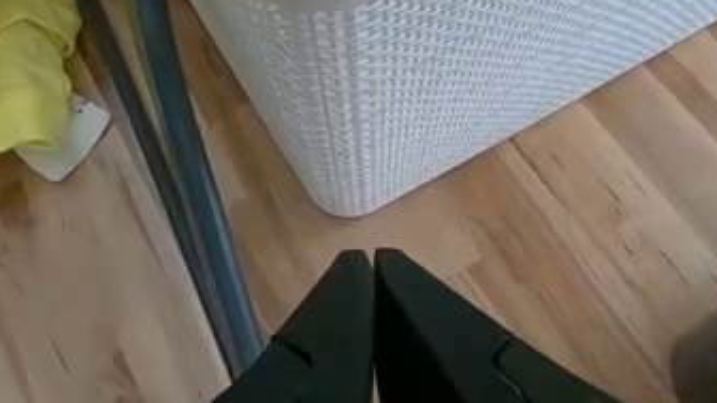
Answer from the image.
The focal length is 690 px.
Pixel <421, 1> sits 7.2in from the camera.
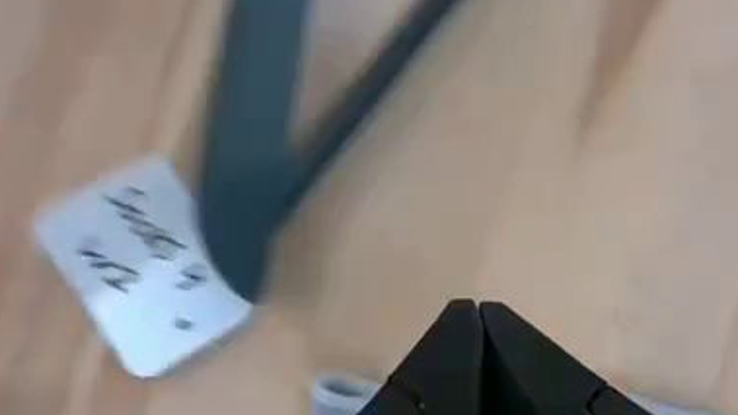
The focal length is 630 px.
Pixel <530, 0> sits 9.4in from the camera.
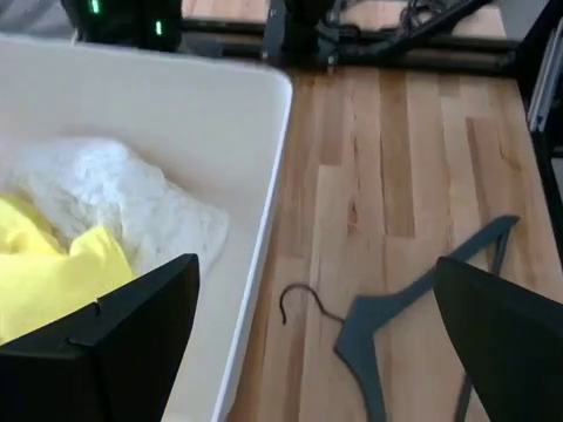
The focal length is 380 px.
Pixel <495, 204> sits 20.2in from the camera.
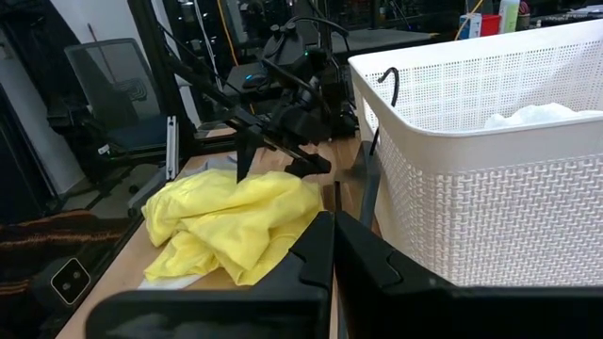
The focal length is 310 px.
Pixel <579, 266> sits 7.9in from the camera.
